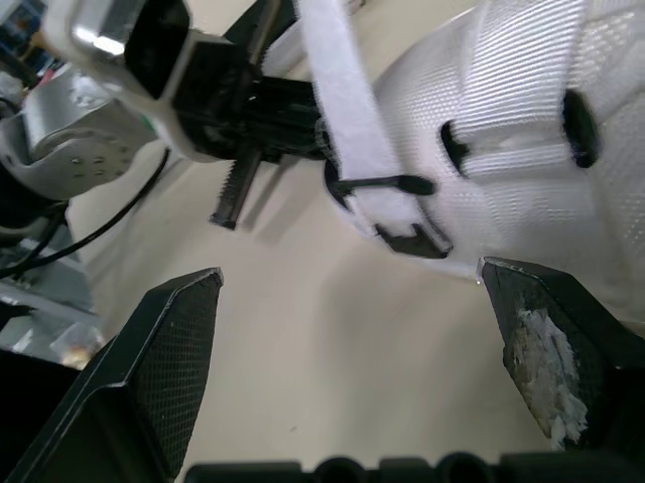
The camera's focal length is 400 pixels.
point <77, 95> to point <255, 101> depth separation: 0.045 m
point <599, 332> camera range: 0.062 m
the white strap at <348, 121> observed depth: 0.107 m
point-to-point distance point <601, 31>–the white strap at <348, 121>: 0.058 m
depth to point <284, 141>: 0.181 m
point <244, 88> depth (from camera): 0.175 m
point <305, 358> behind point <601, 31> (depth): 0.094 m
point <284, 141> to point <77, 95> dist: 0.139 m
